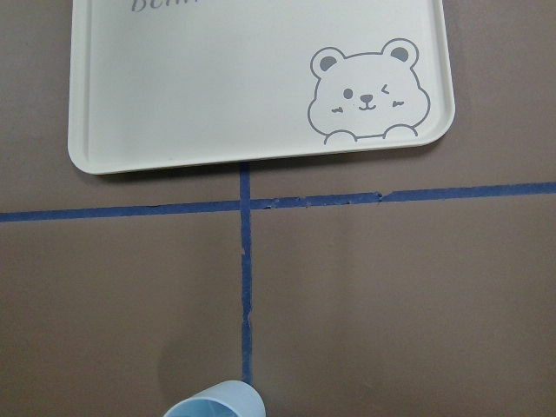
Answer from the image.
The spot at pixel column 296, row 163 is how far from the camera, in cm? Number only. 38.5
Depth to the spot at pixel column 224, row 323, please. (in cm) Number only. 37.5
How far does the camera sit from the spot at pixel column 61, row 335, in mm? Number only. 400
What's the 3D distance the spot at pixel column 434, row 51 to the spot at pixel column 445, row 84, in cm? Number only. 3.5
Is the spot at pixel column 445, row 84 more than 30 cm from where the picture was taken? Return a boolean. true
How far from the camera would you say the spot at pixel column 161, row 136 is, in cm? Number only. 41.0
